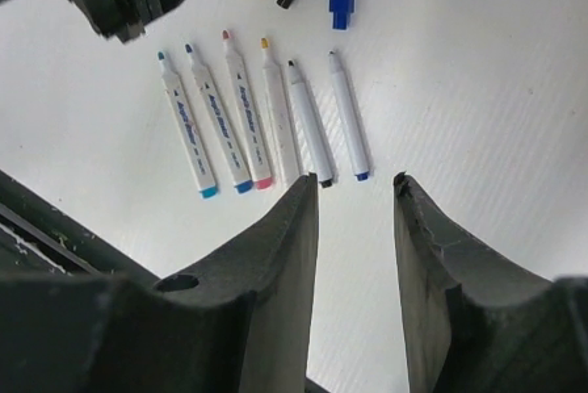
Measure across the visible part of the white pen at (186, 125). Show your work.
Physical size: about 11.0 cm
Edge pixels: (163, 53), (210, 196)
Size in the image = sqrt((210 - 163)^2 + (196 - 53)^2) = 151 px
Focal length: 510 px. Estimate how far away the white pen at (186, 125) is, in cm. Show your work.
Distance = focal length * physical size / size in the image = 510 * 11.0 / 151 = 37.2 cm
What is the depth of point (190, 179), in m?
0.382
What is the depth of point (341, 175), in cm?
34.1
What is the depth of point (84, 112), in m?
0.409
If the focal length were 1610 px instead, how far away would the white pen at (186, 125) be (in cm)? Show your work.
Distance = focal length * physical size / size in the image = 1610 * 11.0 / 151 = 117.3 cm
